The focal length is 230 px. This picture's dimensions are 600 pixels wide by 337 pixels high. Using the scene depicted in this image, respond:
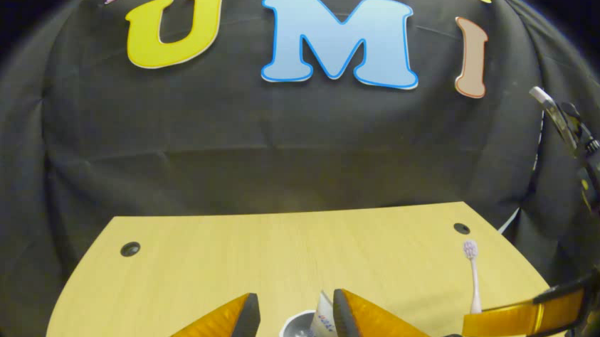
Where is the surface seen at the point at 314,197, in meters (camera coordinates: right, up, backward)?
(0.041, -0.093, -0.638)

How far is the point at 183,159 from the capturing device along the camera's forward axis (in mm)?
556

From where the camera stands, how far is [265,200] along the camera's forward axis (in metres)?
0.627

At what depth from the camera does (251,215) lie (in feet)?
1.919

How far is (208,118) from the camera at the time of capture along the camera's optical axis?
52.4 centimetres

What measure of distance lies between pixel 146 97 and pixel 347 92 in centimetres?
52.3

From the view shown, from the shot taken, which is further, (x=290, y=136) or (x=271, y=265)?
(x=290, y=136)

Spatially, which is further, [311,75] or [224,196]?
[224,196]

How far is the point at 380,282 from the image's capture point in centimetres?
35.6

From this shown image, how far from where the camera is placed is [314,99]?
52.4cm

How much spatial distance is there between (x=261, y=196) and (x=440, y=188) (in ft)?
1.936

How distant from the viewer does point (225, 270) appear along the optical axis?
0.374m

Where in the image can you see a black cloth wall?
[282,146]

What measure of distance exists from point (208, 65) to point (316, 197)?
503 millimetres

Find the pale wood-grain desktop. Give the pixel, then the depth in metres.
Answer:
(238, 259), 0.409 metres

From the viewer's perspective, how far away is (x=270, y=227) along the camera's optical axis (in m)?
0.531

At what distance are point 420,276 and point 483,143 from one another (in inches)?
23.28

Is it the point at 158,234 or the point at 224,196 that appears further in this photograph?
the point at 224,196

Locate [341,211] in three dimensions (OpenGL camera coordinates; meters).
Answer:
(0.120, -0.136, -0.618)

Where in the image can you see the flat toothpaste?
(324, 320)
